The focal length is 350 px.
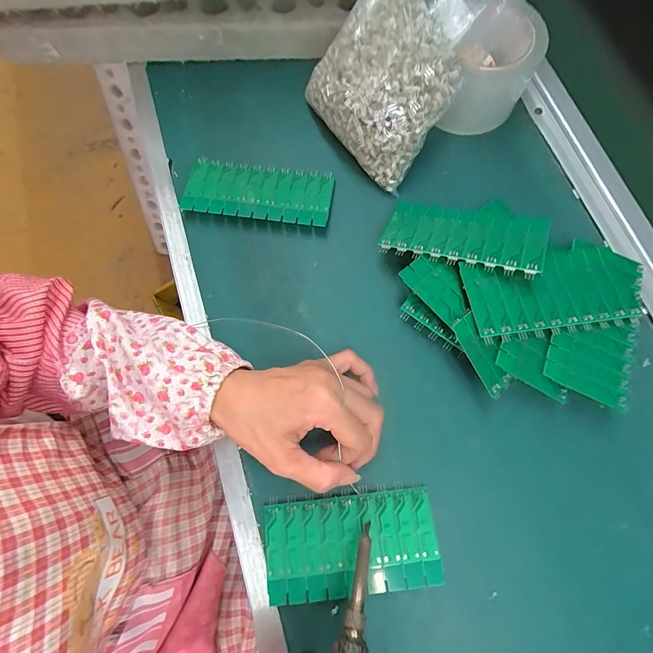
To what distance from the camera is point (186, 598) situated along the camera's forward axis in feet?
1.16

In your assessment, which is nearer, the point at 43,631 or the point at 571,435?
the point at 43,631

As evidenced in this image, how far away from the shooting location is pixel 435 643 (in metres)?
0.25

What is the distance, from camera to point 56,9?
0.34m

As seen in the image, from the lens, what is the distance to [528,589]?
0.26m

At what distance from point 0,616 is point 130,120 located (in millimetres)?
1039

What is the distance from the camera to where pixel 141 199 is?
1.06 m

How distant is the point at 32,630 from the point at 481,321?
1.058 ft

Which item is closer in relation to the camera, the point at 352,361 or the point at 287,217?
the point at 352,361

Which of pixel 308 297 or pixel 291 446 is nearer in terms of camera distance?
pixel 291 446

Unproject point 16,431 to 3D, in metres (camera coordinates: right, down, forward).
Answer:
(-0.198, 0.067, 0.223)

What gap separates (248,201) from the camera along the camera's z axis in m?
0.33

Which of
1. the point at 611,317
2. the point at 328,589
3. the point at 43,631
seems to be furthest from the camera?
the point at 611,317

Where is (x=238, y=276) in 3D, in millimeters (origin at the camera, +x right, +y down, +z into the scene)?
(-82, -47, 326)

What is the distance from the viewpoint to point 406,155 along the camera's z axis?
1.037ft

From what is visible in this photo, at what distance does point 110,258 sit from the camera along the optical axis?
4.324ft

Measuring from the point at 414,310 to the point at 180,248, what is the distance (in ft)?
0.72

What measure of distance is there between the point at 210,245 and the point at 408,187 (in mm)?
200

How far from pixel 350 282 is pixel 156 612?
1.205 feet

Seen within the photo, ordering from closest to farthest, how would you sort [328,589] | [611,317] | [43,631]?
[43,631] < [328,589] < [611,317]

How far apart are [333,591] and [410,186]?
0.35 metres

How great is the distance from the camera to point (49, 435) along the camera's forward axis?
25.5cm

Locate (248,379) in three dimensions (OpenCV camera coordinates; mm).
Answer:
(-55, 38, 250)
